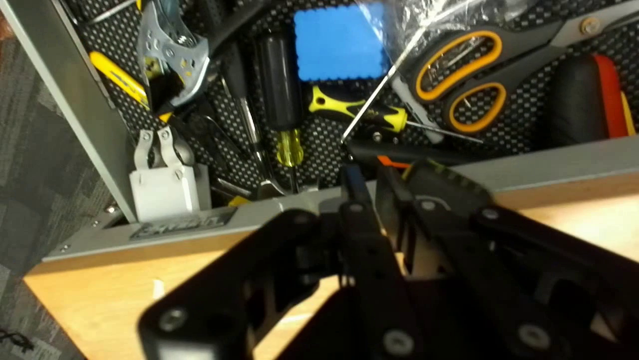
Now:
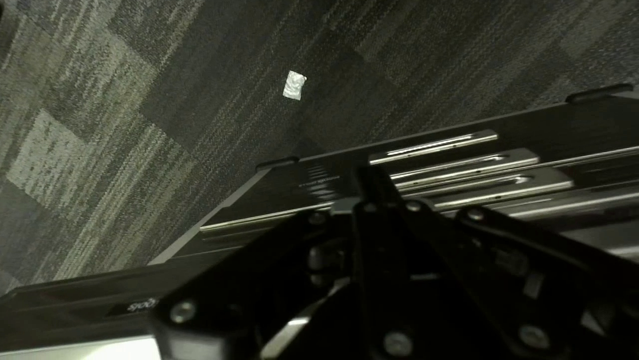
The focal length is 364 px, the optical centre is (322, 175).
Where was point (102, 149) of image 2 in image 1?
hidden
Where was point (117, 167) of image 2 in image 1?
hidden
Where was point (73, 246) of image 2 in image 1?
hidden
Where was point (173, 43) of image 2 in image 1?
out of view
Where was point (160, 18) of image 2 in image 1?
out of view
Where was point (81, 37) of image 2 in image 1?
out of view
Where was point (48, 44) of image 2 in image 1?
out of view
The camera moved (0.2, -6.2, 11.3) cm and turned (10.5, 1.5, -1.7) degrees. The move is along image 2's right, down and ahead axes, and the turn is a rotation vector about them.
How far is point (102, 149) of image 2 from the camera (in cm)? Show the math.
Match in image 1: hidden, so can't triangulate
Depth ≈ 109.1 cm
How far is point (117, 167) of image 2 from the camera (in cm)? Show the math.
Match in image 1: hidden, so can't triangulate
Depth ≈ 110.1 cm
